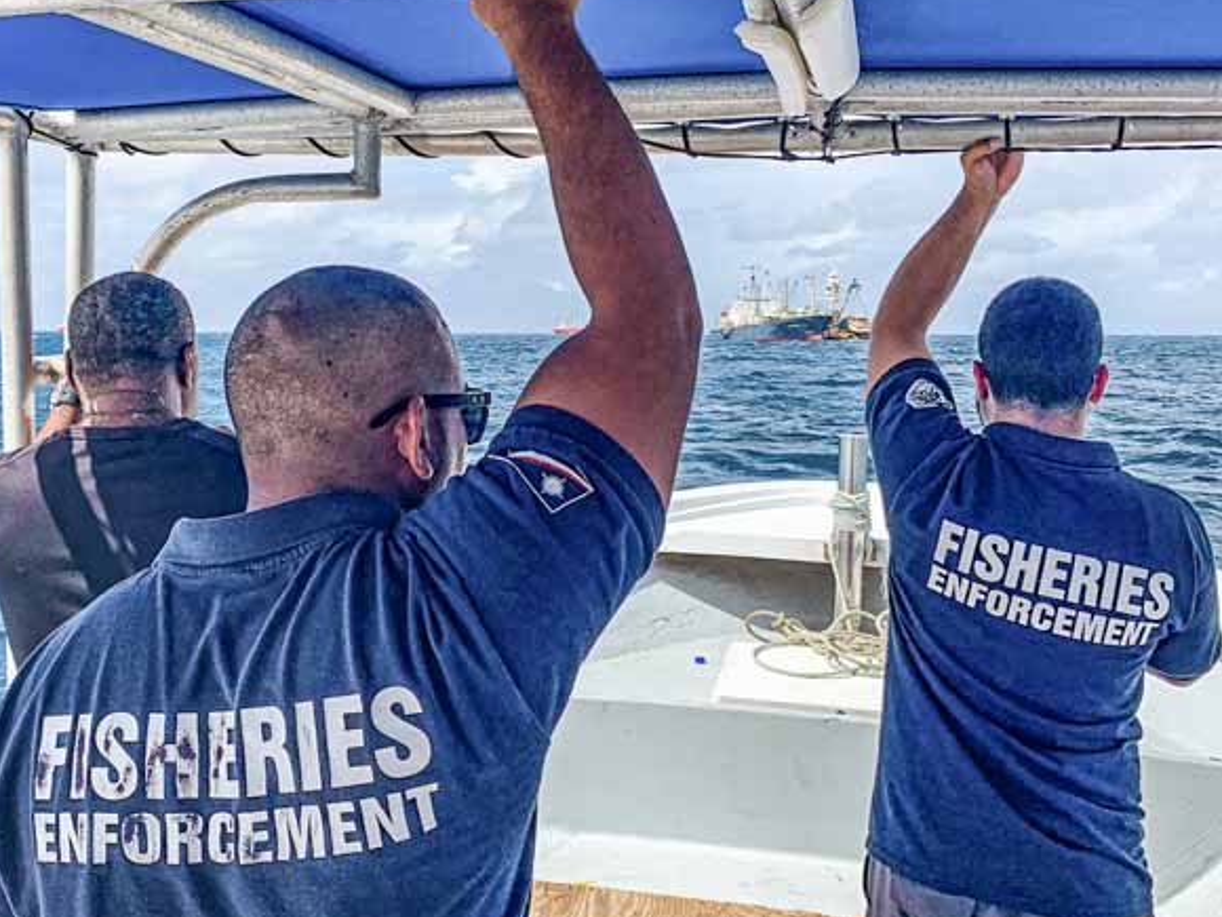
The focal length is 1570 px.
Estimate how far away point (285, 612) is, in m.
1.399
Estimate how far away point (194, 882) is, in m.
1.387
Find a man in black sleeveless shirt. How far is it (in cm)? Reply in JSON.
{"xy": [104, 462], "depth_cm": 230.6}
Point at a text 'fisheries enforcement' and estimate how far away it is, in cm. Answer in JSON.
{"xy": [237, 774], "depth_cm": 136.9}
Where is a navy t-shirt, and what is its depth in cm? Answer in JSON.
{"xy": [1025, 654], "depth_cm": 240.1}
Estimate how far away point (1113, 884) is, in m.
2.383
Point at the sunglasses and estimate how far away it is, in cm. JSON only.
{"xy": [437, 401], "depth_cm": 149.7}
